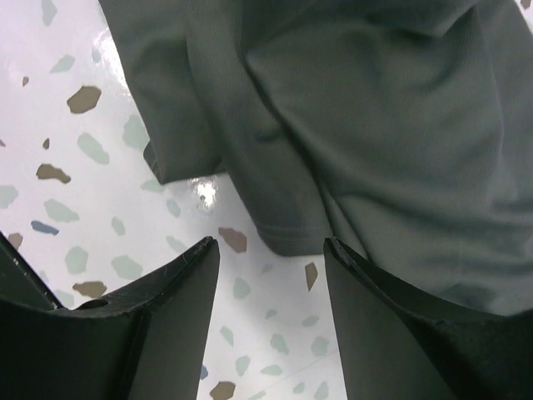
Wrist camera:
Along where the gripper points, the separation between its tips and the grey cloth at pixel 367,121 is 5cm.
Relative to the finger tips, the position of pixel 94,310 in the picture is lower.
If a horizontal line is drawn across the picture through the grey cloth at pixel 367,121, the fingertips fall below it.
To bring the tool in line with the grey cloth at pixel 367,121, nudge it right.
